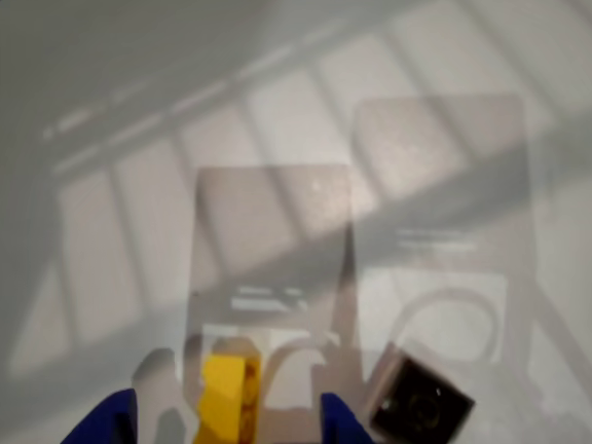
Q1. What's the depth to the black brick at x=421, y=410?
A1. approx. 7.9 cm

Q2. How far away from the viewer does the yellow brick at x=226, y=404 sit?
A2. approx. 8.5 cm

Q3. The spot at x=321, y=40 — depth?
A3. approx. 12.1 cm

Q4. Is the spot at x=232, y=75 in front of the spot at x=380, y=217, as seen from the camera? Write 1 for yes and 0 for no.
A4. 0

